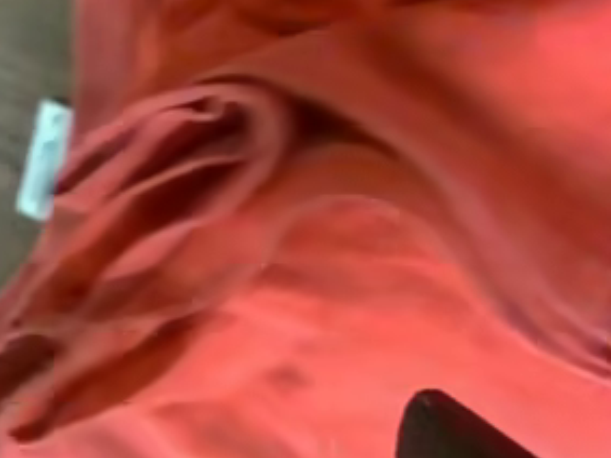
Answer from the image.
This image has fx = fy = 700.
### Estimate, in the real 3D scene, the distance from the folded T-shirt at x=538, y=104 to the ribbed collar at x=193, y=150. In cm, please. Tell me briefly.
Just about 7.2 cm.

### Which of the two, the spot at pixel x=152, y=443 or the spot at pixel x=305, y=238, is further from the camera? Answer in a sentence.
The farther one is the spot at pixel x=152, y=443.

### Give the depth of the spot at pixel x=346, y=7 relative to the camera. In cm, please. Tell me briefly.
Close to 15.9 cm.

### What's the camera depth reading for the spot at pixel x=532, y=208 (cm)? Answer in a sentence.
It's roughly 15.4 cm from the lens.

### distance camera the ribbed collar at x=193, y=150
In cm, please. Answer in a sentence.
I'd say 14.2 cm.

### farther from camera: the spot at pixel x=286, y=137 or the spot at pixel x=223, y=433? Tell me briefly.
the spot at pixel x=223, y=433

### distance camera the folded T-shirt at x=538, y=104
In cm, please. Tell me briefly.
Close to 15.2 cm.

### Give me the direct distance from the spot at pixel x=346, y=7 to the spot at pixel x=532, y=208. In cm, please. Tell me briefly.
About 5.9 cm apart.

